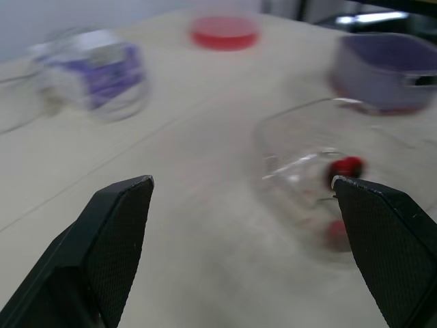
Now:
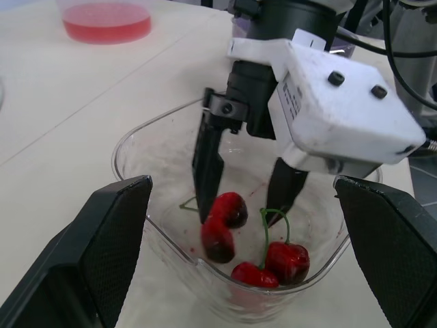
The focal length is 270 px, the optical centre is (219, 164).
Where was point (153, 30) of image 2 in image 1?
[258, 42]
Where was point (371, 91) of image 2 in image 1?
out of view
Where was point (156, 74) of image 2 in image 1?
[263, 79]
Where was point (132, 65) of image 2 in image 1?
[243, 70]
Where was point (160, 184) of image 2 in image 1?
[271, 164]
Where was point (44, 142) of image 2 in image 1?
[181, 122]
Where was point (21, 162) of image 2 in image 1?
[167, 134]
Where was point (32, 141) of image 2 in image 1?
[173, 120]
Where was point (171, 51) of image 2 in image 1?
[275, 61]
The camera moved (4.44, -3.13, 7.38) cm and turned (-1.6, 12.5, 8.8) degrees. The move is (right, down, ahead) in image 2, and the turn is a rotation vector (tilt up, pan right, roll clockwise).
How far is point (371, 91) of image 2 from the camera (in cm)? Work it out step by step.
Same point in image 1: out of view, so can't triangulate
Estimated depth: about 10.0 cm
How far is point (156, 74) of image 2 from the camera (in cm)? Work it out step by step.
Same point in image 1: (263, 79)
Lens distortion: small
Without the rotation = (263, 79) rotated by (1.6, -12.5, -8.8) degrees = (190, 70)
Disparity in x = 190 - 156 = 34 px
Pixels from centre = 190 - 219 = -29 px
Depth = (focal length * move right - pixels from centre * move ahead) / disparity = (270 * 4.44 - (-29) * 7.38) / 34 = (1198.8 - (-214.02)) / 34 = 1412.82 / 34 = 41.6 cm
